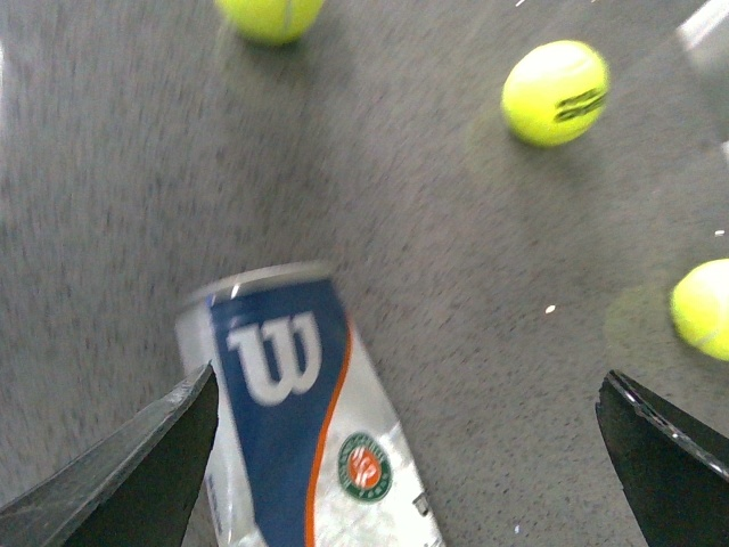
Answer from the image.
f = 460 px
Q1. Which word wrongly describes where the ball at (x=555, y=88) is relative to the can at (x=312, y=466), right or left?
A1. left

Q2. Is the ball at (x=555, y=88) neither right of the centre nor in the exact middle of the photo?
A2. no

Q3. If depth is the z coordinate along the optical axis, pointing away from the lens, is the depth of the can at (x=312, y=466) higher than that of the ball at (x=555, y=88)?
A3. no

